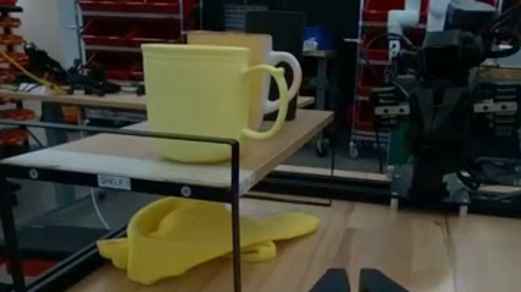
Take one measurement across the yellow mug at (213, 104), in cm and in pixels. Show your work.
Actual span ~ 6.8 cm
Edge pixels: (212, 136), (217, 47)
Span in pixels = sqrt((217 - 212)**2 + (136 - 47)**2) = 89 px
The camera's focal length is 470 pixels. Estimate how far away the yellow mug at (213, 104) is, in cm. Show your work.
Depth = focal length * actual span / span in pixels = 470 * 6.8 / 89 = 35.9 cm
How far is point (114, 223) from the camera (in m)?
2.786
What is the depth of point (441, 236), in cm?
64.6
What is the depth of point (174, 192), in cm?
33.9
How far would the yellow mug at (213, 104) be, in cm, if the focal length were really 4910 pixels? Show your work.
Depth = focal length * actual span / span in pixels = 4910 * 6.8 / 89 = 375.1 cm
